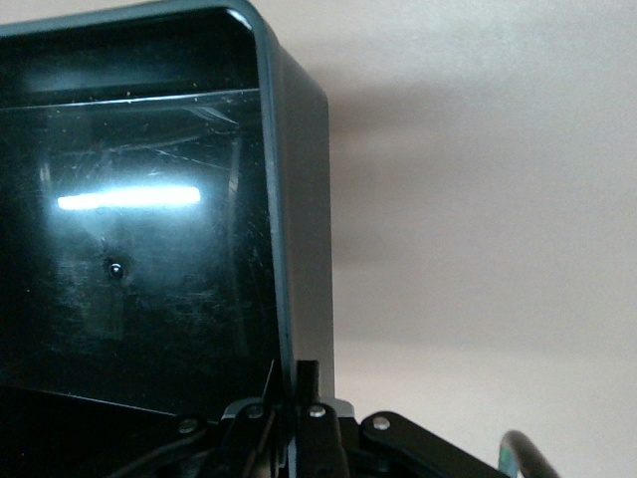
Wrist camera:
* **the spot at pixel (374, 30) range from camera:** 0.27 m
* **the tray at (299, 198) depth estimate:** 0.13 m
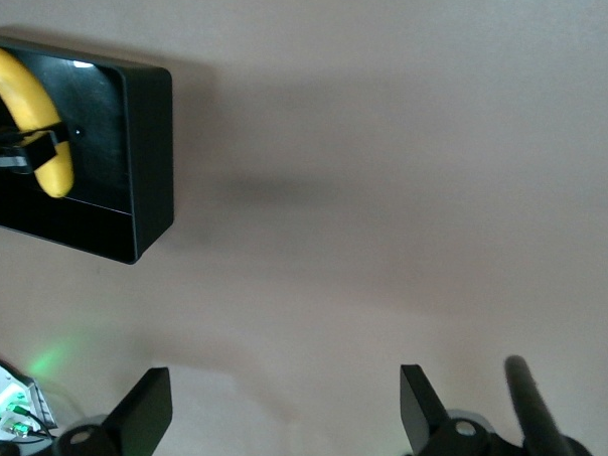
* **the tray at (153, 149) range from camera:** 0.47 m
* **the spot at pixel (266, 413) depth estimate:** 0.71 m
